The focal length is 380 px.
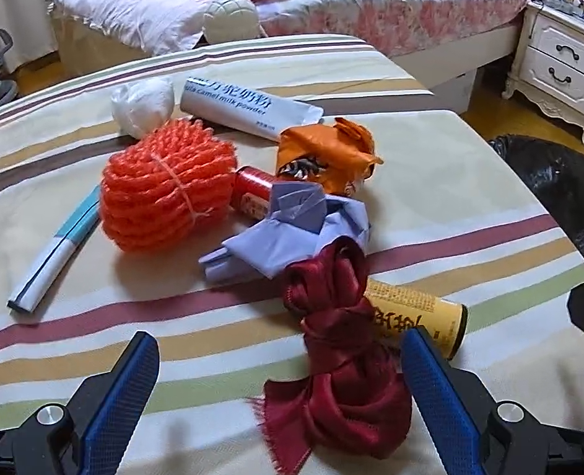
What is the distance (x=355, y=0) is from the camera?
70.7 cm

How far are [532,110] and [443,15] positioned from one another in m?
1.024

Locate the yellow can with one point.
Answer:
(417,318)

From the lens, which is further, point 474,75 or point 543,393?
point 474,75

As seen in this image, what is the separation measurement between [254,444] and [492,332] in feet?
0.367

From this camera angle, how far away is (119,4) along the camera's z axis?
717mm

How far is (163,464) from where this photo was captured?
11.3cm

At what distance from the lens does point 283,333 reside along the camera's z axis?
0.151m

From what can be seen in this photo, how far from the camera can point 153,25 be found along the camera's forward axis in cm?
57.4

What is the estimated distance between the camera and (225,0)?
1.637 ft

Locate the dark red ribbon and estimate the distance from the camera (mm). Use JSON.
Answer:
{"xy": [339, 374], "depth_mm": 117}

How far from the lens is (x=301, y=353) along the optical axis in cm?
14.5

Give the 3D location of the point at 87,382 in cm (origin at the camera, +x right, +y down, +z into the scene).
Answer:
(-5.2, 3.7, 8.2)

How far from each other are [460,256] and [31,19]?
2930 millimetres

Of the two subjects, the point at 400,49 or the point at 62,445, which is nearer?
the point at 62,445

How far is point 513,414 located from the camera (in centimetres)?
6.8

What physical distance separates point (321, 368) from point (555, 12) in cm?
193.1

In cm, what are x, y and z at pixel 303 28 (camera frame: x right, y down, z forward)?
(2.6, -40.6, 66.0)

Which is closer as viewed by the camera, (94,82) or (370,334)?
(370,334)
